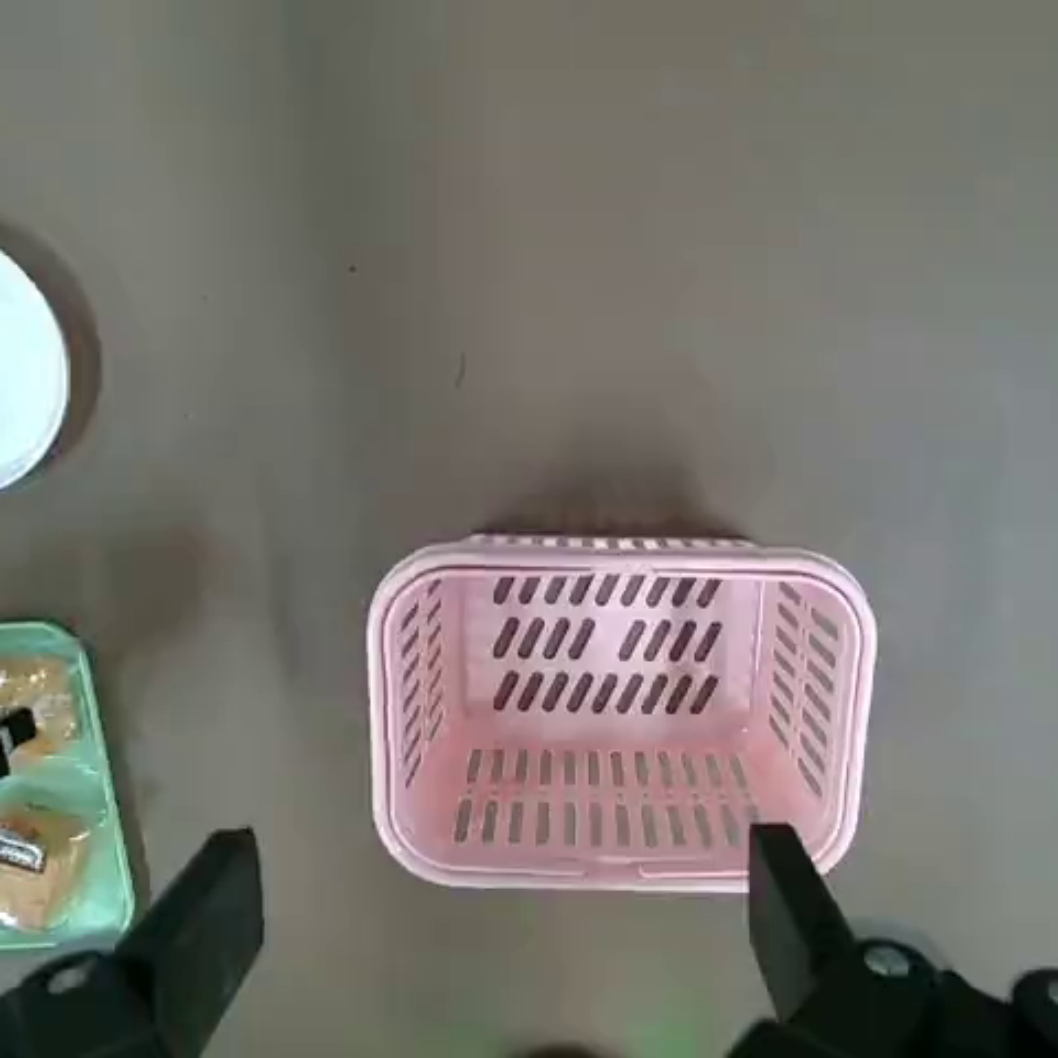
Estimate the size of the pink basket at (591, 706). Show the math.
True size ≈ 27.4 cm
Edges: (371, 708), (865, 719)
Apparent size = √((865 − 371)² + (719 − 708)²) = 494 px
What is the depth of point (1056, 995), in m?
0.090
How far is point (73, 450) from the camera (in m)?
0.597
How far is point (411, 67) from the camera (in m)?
0.537
